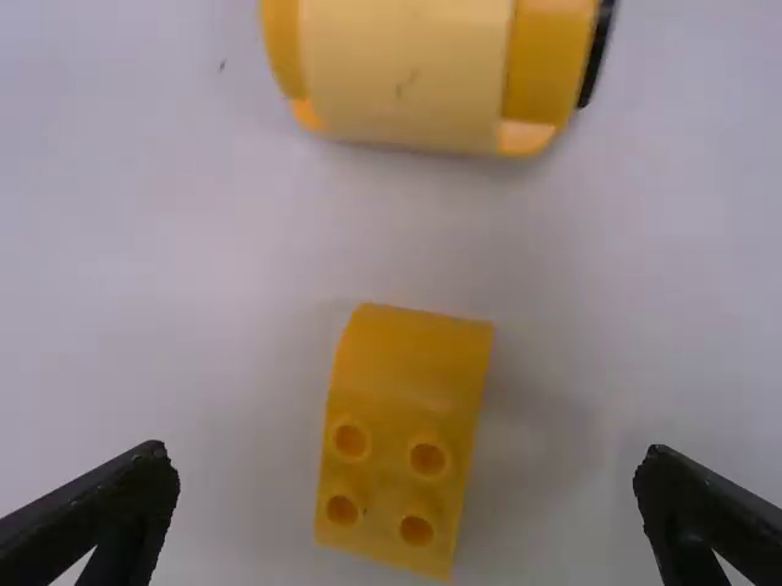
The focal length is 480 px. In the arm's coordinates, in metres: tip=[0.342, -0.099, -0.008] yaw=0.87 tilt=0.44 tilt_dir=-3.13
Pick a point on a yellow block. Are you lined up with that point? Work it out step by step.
Yellow block: at (403, 408)
Where the gripper would land: (405, 468)
Offset right in the image ≈ 0.000 m
Offset up in the image ≈ 0.013 m
Image right, in the arm's axes = (cos(yaw), sin(yaw)) = (cos(0.87), sin(0.87)) = (0.645, 0.764)
Image up, in the arm's axes = (-sin(yaw), cos(yaw)) = (-0.764, 0.645)
Move = offset right × image right + offset up × image up = 0.000 × (0.645, 0.764) + 0.013 × (-0.764, 0.645) = (-0.010, 0.008) m
New position = tip + move = (0.342, -0.099) + (-0.010, 0.008) = (0.332, -0.091) m
Length of the move = √((-0.010)² + 0.008²) = 0.013 m
Lined up (within 0.02 m)? 0.013 < 0.02, so yes
